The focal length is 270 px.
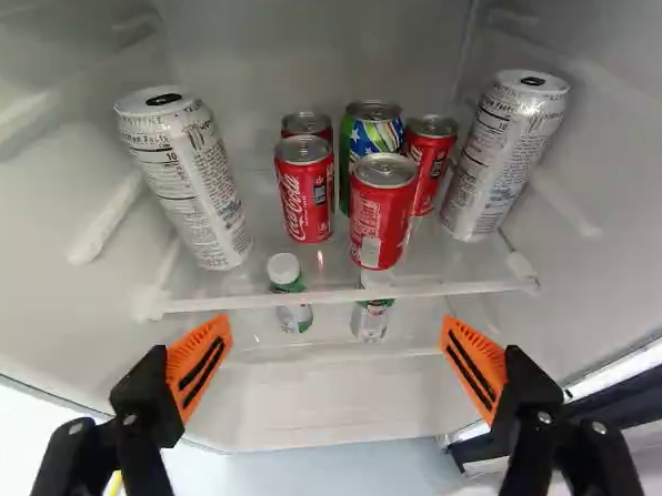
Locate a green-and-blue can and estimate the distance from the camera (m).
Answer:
(372, 130), 0.256 m

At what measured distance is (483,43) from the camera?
33.1cm

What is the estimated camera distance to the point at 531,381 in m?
0.110

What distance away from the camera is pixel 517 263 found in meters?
0.276

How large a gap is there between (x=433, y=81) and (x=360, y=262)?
299 mm

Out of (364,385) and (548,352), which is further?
(364,385)

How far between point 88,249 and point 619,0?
42.1 cm

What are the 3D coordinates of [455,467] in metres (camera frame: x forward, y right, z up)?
(0.464, 0.237, -0.417)

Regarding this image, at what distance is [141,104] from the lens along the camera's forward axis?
0.619ft

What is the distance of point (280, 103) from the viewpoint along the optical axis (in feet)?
1.297

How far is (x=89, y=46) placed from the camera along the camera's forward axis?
8.54 inches

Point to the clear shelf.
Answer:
(414, 289)

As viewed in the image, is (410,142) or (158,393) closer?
(158,393)

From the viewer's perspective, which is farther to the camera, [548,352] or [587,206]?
[548,352]

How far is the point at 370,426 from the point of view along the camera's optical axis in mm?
496

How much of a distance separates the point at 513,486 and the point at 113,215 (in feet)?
0.999

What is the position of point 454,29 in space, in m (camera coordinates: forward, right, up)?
(0.348, 0.159, 0.279)

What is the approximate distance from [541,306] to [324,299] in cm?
22.1

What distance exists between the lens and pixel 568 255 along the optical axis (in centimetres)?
22.8
